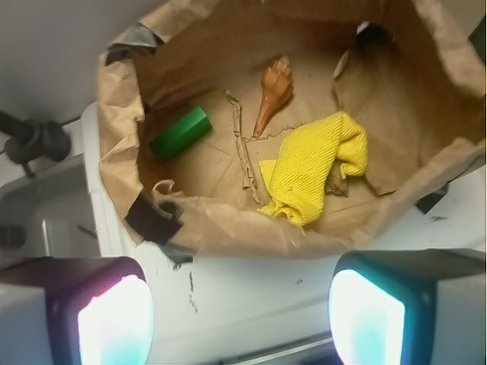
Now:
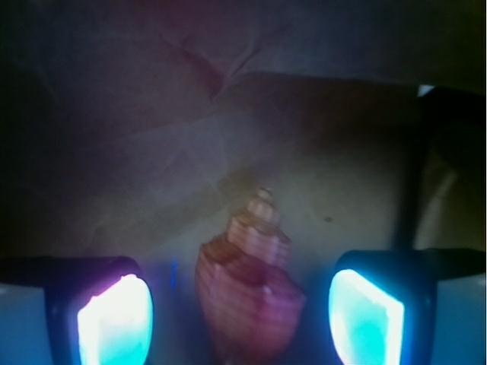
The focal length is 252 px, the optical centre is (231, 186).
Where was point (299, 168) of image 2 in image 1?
[302, 55]
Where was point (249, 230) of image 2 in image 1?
[278, 62]
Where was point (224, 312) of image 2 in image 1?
[267, 80]
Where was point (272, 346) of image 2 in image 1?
[279, 91]
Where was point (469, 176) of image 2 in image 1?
[373, 64]
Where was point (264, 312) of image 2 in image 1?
[278, 79]
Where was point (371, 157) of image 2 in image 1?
[332, 55]
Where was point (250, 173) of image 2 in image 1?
[284, 54]
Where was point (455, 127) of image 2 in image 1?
[369, 45]
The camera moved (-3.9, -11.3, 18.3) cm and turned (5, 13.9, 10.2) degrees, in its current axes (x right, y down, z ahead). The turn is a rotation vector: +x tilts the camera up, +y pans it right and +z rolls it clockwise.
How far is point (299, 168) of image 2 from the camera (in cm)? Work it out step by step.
Same point in image 1: (302, 55)
Lens distortion: small
Corrected for the turn = (302, 55) rotated by (-5, -13.9, -10.2) degrees = (217, 80)
Parallax in y = 80 − 168 = -88 px
Pixels from centre = 80 − 186 = -106 px
Depth = (focal length × move down − pixels from centre × move ahead) ÷ parallax = (252 × (-11.3) − (-106) × 18.3) ÷ (-88) = (-2847.6 − (-1939.8)) ÷ (-88) = -907.8 ÷ (-88) = 10.3 cm
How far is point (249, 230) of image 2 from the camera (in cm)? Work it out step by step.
Same point in image 1: (278, 62)
Lens distortion: small
Corrected for the turn = (278, 62) rotated by (-5, -13.9, -10.2) degrees = (196, 88)
Parallax in y = 88 − 230 = -142 px
Pixels from centre = 88 − 186 = -98 px
Depth = (focal length × move down − pixels from centre × move ahead) ÷ parallax = (252 × (-11.3) − (-98) × 18.3) ÷ (-142) = (-2847.6 − (-1793.4)) ÷ (-142) = -1054.2 ÷ (-142) = 7.4 cm
